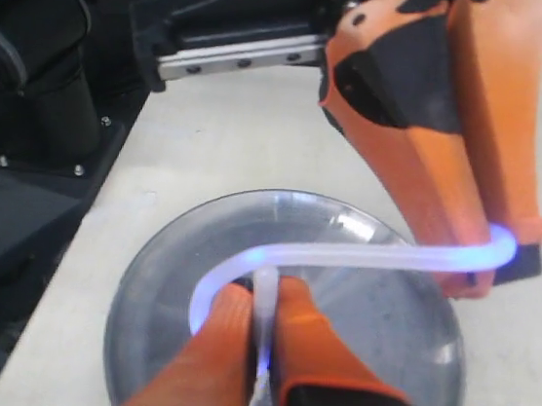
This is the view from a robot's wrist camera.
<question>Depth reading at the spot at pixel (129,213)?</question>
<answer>The camera is 458 mm from the spot at pixel (129,213).</answer>
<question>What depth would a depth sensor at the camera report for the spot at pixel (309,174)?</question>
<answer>The camera is 513 mm from the spot at pixel (309,174).</answer>
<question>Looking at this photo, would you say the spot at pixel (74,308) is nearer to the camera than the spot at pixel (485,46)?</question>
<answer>No</answer>
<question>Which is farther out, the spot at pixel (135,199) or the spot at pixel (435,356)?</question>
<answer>The farther one is the spot at pixel (135,199).</answer>
